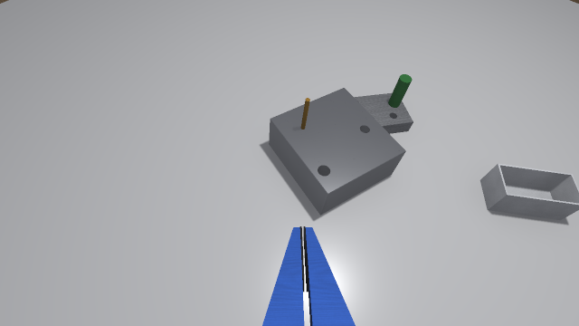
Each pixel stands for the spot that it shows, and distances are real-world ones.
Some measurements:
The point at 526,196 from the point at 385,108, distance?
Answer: 207 millimetres.
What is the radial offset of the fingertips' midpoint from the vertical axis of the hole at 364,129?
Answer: 207 millimetres.
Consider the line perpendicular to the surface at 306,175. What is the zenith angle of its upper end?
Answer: 89°.
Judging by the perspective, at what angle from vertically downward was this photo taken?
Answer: 34°.
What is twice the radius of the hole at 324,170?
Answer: 14 millimetres.
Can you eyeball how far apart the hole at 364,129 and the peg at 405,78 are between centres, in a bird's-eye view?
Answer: 96 millimetres.
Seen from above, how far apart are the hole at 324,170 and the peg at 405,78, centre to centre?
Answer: 177 millimetres.
